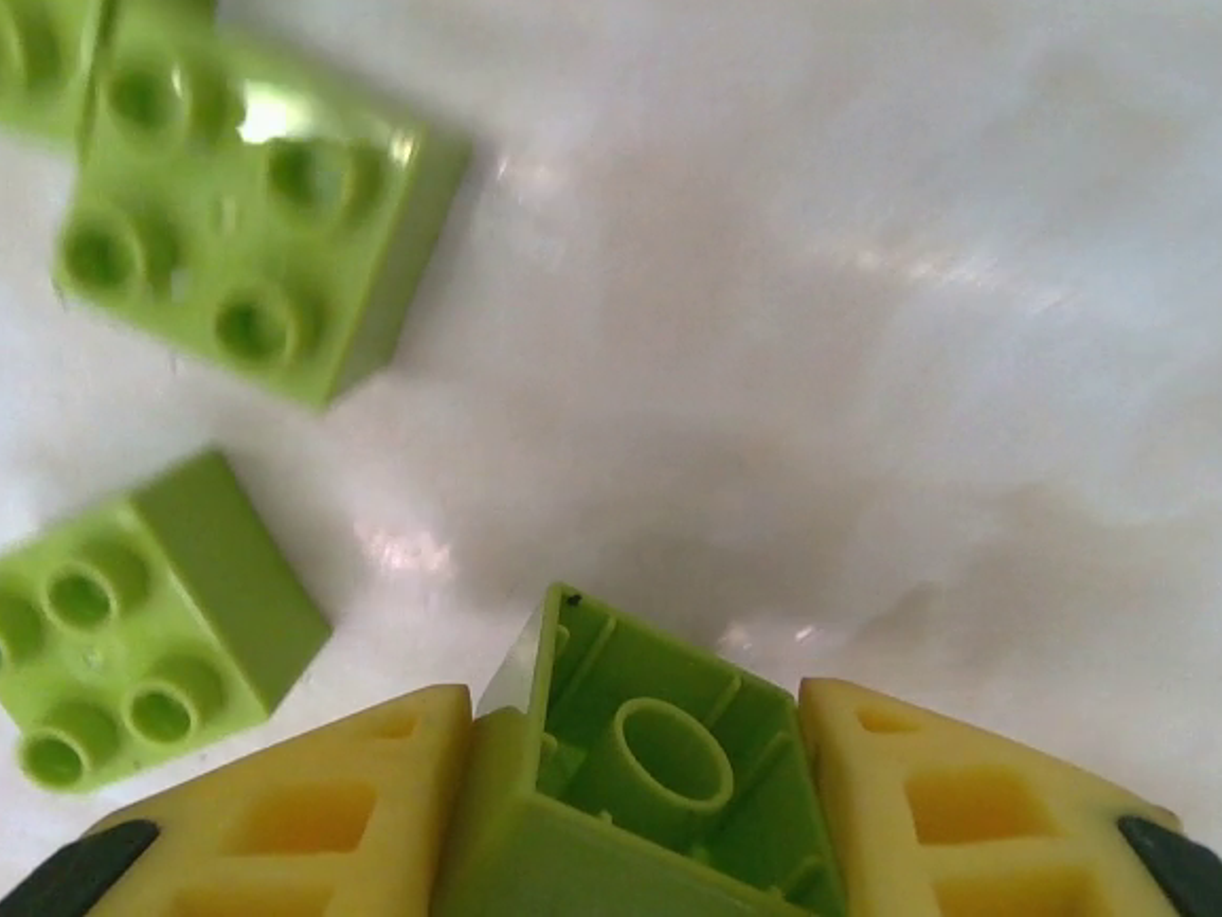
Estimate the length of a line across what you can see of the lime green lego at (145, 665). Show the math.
Real span ≈ 2.9 cm
Edge pixels: (70, 521), (190, 750)
Apparent span = √((190 - 70)² + (750 - 521)²) = 259 px
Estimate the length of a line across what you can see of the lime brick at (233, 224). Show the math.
Real span ≈ 3.1 cm
Edge pixels: (178, 346), (307, 65)
Apparent span = √((307 - 178)² + (346 - 65)²) = 309 px
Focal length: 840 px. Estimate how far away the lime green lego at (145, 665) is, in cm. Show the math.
Depth = focal length × real span / apparent span = 840 × 2.9 / 259 = 9.4 cm
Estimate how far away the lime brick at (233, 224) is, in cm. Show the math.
Depth = focal length × real span / apparent span = 840 × 3.1 / 309 = 8.4 cm
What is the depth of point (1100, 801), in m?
0.066
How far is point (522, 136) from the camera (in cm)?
9.6
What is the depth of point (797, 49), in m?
0.091
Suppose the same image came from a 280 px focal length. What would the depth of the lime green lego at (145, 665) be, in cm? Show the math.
Depth = focal length × real span / apparent span = 280 × 2.9 / 259 = 3.1 cm
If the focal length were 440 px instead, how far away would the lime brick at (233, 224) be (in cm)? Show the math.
Depth = focal length × real span / apparent span = 440 × 3.1 / 309 = 4.4 cm
